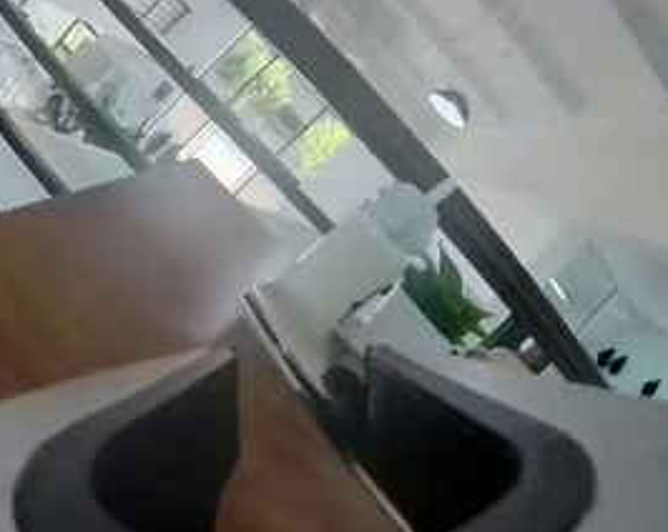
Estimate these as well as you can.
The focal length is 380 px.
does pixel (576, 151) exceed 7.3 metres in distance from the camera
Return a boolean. false
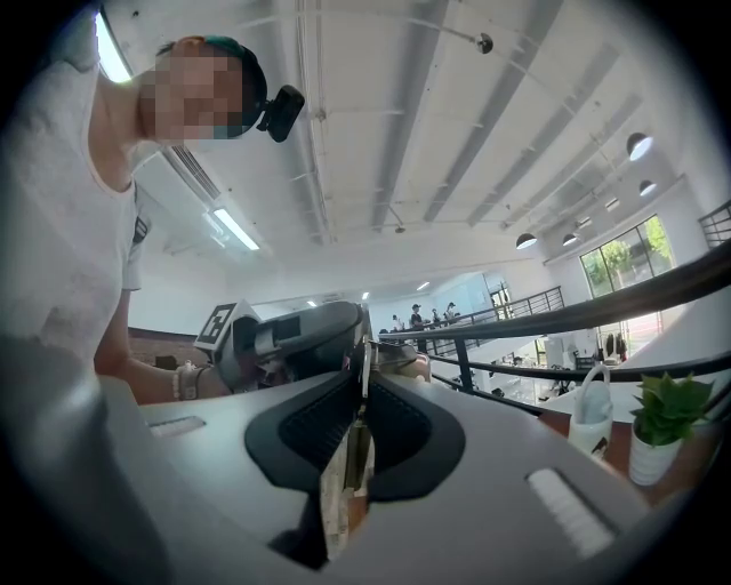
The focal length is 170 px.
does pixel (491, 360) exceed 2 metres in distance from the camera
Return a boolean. true
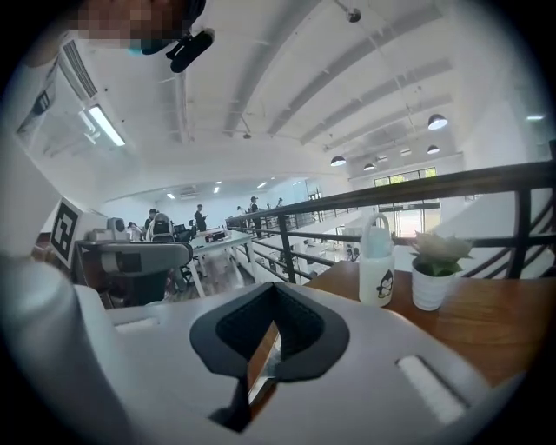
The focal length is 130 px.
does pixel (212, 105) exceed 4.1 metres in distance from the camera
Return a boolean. false
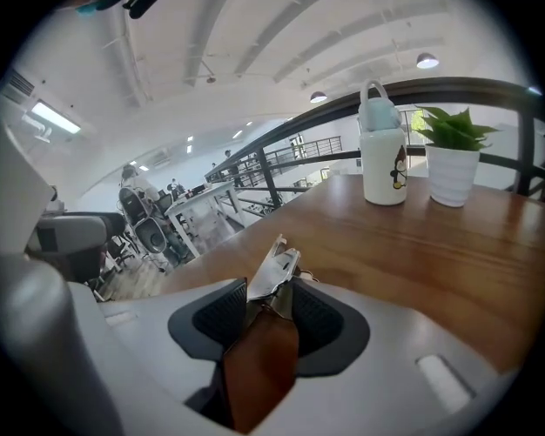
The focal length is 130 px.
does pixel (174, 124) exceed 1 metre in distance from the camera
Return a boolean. true
